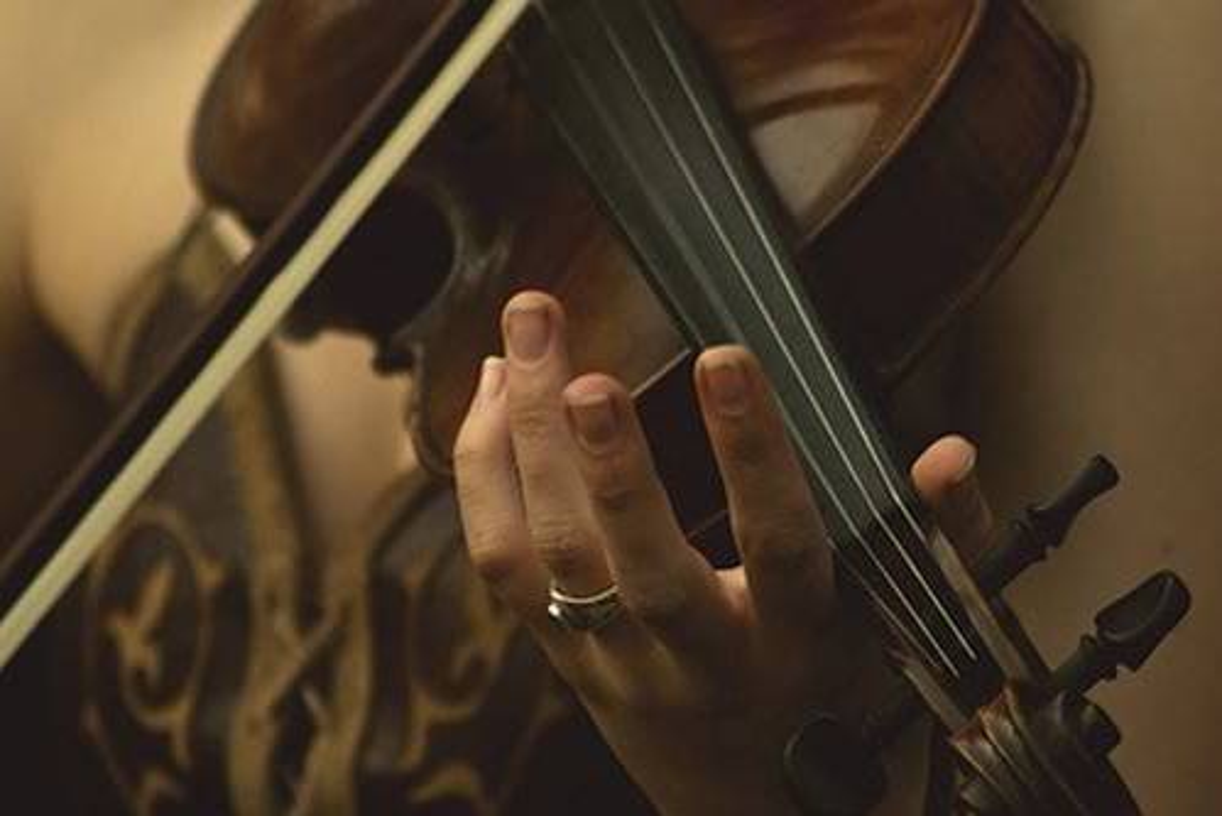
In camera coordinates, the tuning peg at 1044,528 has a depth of 38.0 inches.
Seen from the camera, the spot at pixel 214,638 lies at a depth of 53.2 inches.
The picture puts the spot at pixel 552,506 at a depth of 40.8 inches.
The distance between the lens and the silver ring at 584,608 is 41.5 inches.
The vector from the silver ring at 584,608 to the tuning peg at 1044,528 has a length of 5.7 inches.
